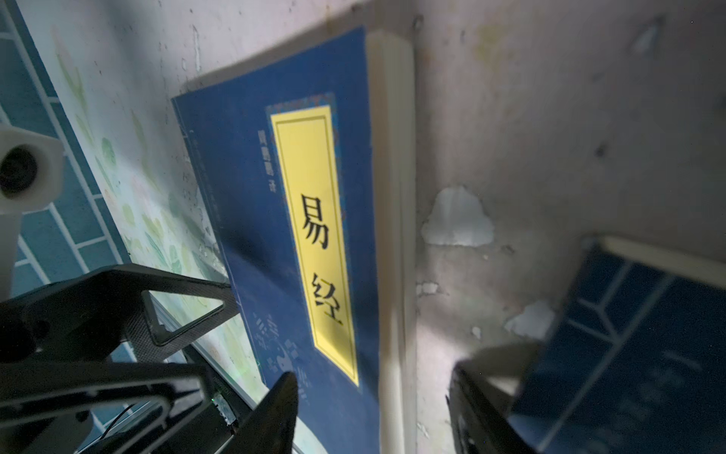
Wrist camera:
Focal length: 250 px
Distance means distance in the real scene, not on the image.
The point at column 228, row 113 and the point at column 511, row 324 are 12.0cm apart.
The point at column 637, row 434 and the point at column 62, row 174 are 57.7cm apart.
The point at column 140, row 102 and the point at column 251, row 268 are 13.8cm apart.
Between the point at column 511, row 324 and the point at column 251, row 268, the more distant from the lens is the point at column 251, row 268.
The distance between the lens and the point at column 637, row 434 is 5.7cm.
